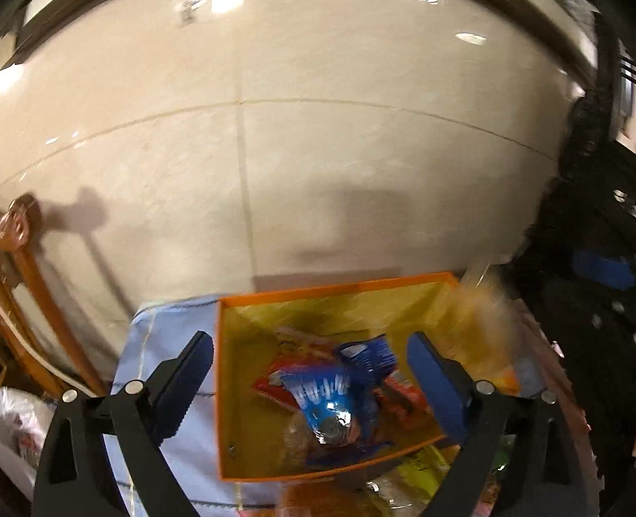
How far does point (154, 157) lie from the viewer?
0.860 ft

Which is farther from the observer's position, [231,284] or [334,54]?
[231,284]

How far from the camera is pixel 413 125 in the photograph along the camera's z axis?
0.281 metres

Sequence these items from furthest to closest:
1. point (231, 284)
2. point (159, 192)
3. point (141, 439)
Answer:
1. point (231, 284)
2. point (159, 192)
3. point (141, 439)

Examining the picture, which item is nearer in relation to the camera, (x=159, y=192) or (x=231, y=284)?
(x=159, y=192)

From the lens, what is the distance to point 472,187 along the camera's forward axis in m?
0.347

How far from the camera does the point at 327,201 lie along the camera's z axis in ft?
1.118

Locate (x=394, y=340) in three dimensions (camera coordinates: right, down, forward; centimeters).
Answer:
(12.6, 13.3, 39.4)

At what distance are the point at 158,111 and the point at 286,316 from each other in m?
0.317

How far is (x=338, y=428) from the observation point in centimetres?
24.0

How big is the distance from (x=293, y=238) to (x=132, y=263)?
285mm

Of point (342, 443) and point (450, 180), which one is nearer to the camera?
point (342, 443)

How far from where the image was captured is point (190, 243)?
1.159 feet

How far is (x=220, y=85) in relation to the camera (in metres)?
0.224

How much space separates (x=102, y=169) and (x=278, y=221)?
277 millimetres

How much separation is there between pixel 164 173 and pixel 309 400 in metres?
0.330

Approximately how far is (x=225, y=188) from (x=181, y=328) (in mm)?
244

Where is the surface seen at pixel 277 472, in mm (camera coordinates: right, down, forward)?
(-46, 258, 228)

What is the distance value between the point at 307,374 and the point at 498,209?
0.421 m

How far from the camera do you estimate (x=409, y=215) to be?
0.370m

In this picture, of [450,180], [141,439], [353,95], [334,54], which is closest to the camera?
[141,439]

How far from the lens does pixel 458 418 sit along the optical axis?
0.201ft

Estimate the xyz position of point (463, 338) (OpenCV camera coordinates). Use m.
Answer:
(0.215, 0.115, 0.322)
